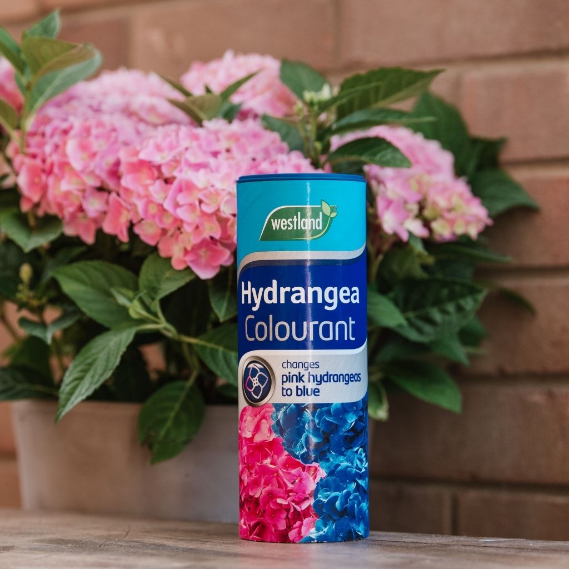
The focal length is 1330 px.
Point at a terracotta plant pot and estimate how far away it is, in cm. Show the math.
Location: (123, 465)
Edges: (17, 448), (237, 479)
Span in the image = √((237 − 17)² + (479 − 448)²) = 222 px
Physical span ≈ 15.2 cm
Distance from the camera = focal length × physical span ÷ span in the image = 1330 × 15.2 ÷ 222 = 91.1 cm
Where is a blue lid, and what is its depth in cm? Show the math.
Location: (300, 178)
Edges: (237, 180), (363, 178)
Span in the image = √((363 − 237)² + (180 − 178)²) = 126 px
Physical span ≈ 7.1 cm
Distance from the camera = focal length × physical span ÷ span in the image = 1330 × 7.1 ÷ 126 = 74.9 cm
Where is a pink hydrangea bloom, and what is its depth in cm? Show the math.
Location: (197, 186)
Edges: (138, 234), (267, 130)
Span in the image = √((267 − 138)² + (234 − 130)²) = 166 px
Physical span ≈ 10.5 cm
Distance from the camera = focal length × physical span ÷ span in the image = 1330 × 10.5 ÷ 166 = 84.1 cm
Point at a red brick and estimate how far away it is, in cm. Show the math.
Location: (409, 508)
Edges: (370, 502), (450, 514)
Span in the image = √((450 − 370)² + (514 − 502)²) = 81 px
Physical span ≈ 6.1 cm
Distance from the camera = focal length × physical span ÷ span in the image = 1330 × 6.1 ÷ 81 = 100.2 cm
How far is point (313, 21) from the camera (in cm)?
105.7
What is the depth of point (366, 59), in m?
1.036
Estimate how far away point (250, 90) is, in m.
0.961
